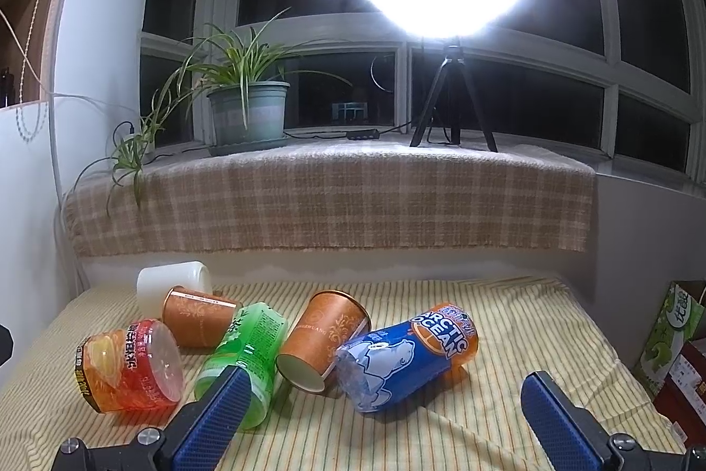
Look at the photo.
**On screen, must the green cup at (245, 356) move down or up to reach the white cup at (173, 279)?
A. down
B. up**
B

**Getting the green cup at (245, 356) to the red-orange cup at (129, 365) means moving it which way on screen, right or left?
A. left
B. right**
A

**In the wrist camera image, does the blue cup at (410, 356) need to be moved right or left to be at the red-orange cup at (129, 365)?
A. left
B. right**
A

**For the blue cup at (410, 356) to end up at the white cup at (173, 279), does it shift right or left?
A. left
B. right**
A

**I need to know whether the blue cup at (410, 356) is narrow enough for fingers that open to 10 centimetres. Is it?
A. Yes
B. No**
A

**What depth direction, closer to the camera or farther from it, takes the red-orange cup at (129, 365) to the white cup at (173, 279)?
A. closer
B. farther**
B

